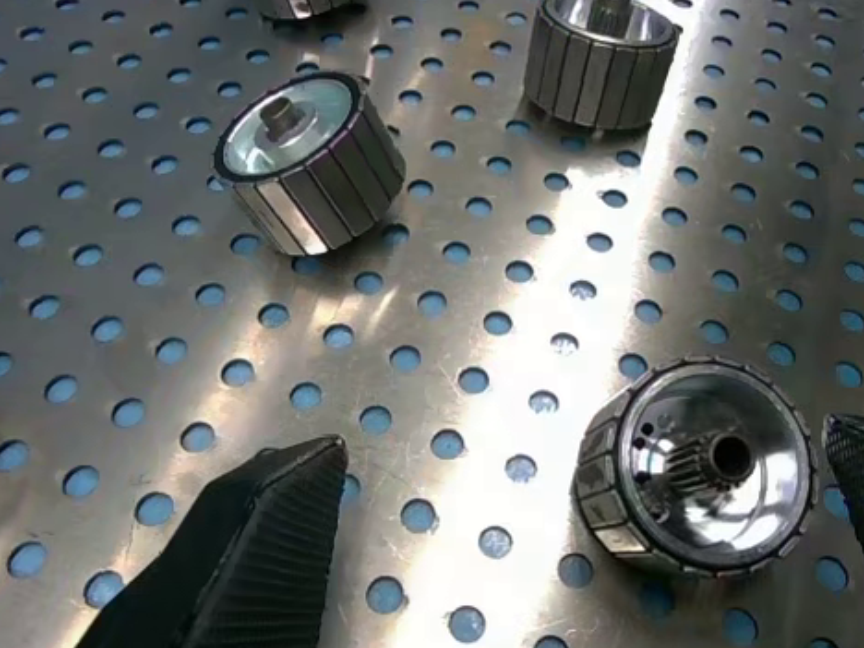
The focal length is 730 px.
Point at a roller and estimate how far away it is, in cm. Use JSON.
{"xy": [696, 468], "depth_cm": 10.5}
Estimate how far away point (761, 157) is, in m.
0.18
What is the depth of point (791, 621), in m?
0.12
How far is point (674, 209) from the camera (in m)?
0.17
